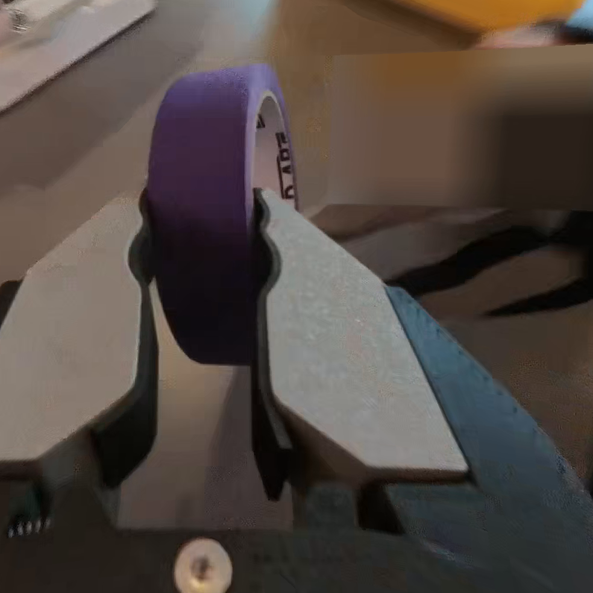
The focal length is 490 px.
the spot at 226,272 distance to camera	11.7 centimetres
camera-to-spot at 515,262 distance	21.3 centimetres
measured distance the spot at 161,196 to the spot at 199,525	16.7 centimetres
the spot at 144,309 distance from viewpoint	8.5 centimetres
